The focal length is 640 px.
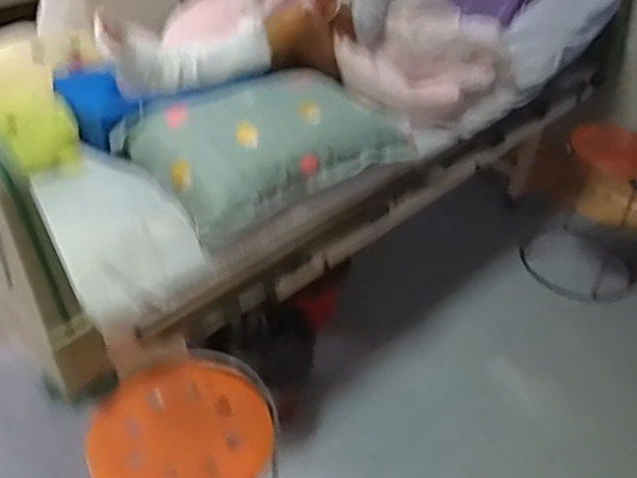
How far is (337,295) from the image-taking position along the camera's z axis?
1.695 metres

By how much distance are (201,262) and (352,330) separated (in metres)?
0.723

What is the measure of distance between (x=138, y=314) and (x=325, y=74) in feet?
2.397

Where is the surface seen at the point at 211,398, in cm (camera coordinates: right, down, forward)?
(-17.8, 26.6, 105.7)

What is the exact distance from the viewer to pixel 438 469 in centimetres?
149.1

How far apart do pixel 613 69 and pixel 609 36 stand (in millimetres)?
182

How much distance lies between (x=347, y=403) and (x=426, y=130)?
0.706 meters

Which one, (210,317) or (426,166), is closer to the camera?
(210,317)

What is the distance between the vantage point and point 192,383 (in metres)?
1.063

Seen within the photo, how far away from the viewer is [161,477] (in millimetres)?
971

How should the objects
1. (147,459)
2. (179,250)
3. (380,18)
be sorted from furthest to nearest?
(380,18) → (179,250) → (147,459)

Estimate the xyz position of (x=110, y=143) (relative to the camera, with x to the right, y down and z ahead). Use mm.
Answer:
(-415, -189, 1252)

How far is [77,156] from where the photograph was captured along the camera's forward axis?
122.8 cm

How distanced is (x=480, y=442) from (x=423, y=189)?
2.101ft

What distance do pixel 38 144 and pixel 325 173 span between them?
1.800ft

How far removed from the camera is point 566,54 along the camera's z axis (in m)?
1.975

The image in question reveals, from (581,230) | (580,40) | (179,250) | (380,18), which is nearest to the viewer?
(179,250)

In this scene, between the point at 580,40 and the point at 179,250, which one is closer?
the point at 179,250

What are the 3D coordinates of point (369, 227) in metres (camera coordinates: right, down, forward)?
(0.123, -0.028, 1.547)

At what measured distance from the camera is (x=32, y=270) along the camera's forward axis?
85.3cm

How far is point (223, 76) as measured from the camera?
1.352m

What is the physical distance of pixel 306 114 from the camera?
4.263 ft

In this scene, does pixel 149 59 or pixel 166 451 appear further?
pixel 149 59
